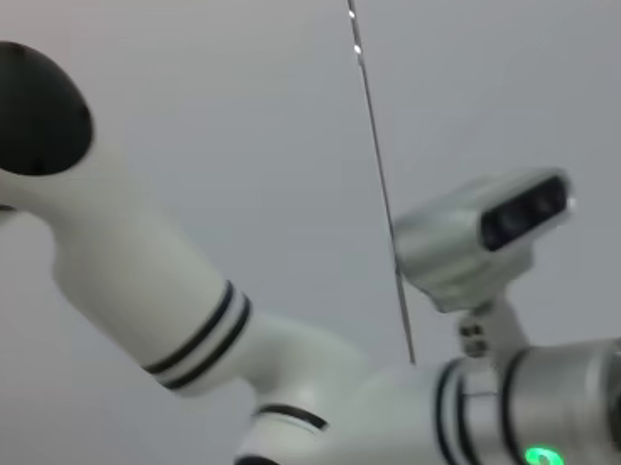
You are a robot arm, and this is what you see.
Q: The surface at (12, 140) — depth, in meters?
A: Close to 0.457 m.
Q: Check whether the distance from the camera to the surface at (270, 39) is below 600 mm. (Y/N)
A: N
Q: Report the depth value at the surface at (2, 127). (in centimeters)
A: Approximately 45.6 cm.
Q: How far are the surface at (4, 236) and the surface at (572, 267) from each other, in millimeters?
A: My estimate is 449 mm.
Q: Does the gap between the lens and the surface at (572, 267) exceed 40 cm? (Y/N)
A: Y
